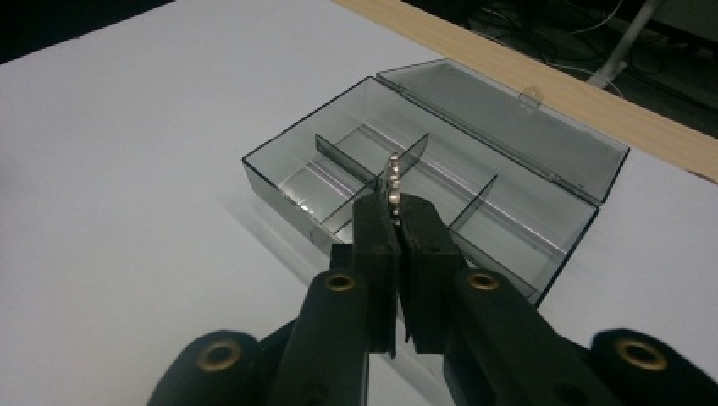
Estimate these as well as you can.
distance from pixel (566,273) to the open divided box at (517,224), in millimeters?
It comes to 44 mm.

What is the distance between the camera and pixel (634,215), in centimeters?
It's 26.6 cm away.

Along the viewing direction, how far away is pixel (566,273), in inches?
Roughly 9.3 in from the viewpoint.

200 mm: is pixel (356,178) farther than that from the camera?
yes

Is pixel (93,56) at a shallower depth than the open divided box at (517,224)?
no

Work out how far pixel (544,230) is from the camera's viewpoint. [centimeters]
25.4 cm, roughly.

